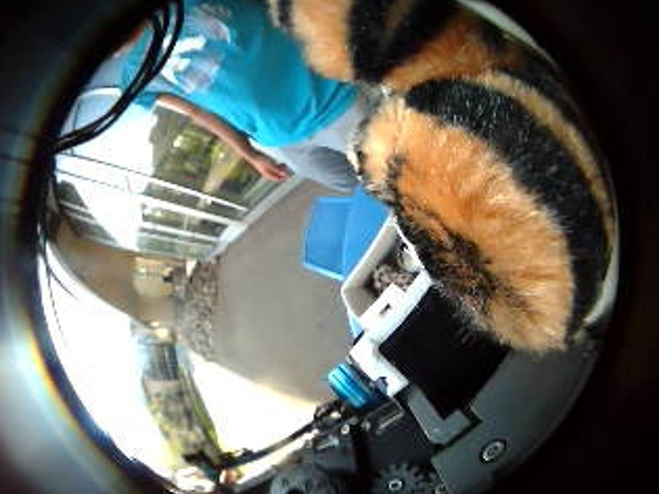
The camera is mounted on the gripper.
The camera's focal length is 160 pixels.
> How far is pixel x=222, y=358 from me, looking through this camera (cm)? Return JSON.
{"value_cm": 292}
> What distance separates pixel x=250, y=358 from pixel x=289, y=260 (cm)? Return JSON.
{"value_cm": 195}
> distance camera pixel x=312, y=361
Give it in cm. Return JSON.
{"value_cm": 143}
